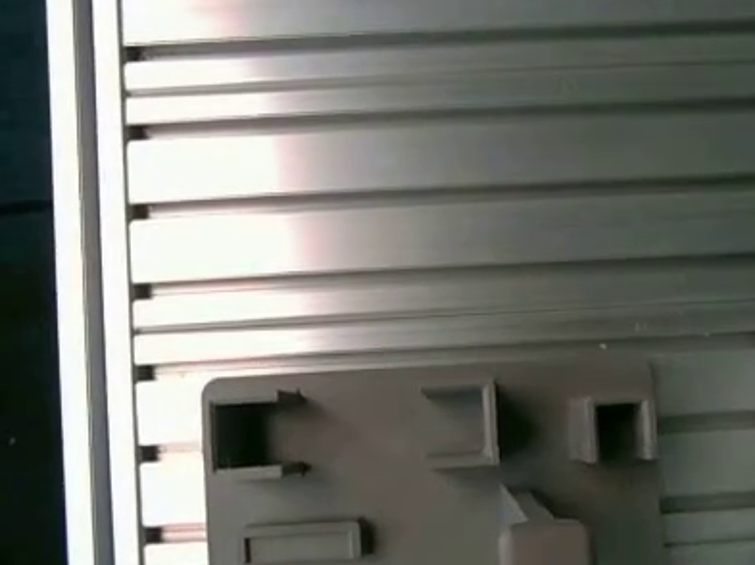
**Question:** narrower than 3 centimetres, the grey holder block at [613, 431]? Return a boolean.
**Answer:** false

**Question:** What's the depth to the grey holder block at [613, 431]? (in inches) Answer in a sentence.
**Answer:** In this image, the depth of the grey holder block at [613, 431] is roughly 14.1 inches.

